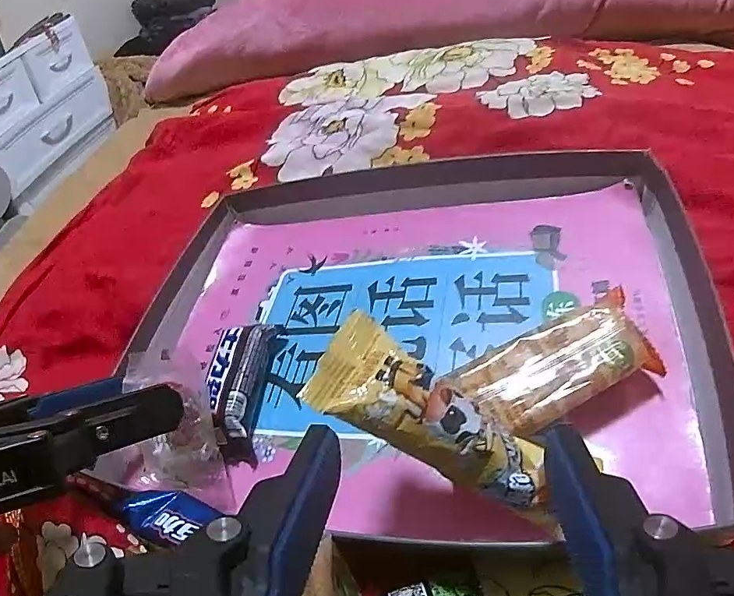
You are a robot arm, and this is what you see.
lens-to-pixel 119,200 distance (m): 0.490
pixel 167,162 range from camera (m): 0.522
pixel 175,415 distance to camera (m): 0.180
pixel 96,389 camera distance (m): 0.217
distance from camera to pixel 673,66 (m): 0.362
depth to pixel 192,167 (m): 0.488
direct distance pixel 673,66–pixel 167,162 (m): 0.563
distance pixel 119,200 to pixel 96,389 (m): 0.346
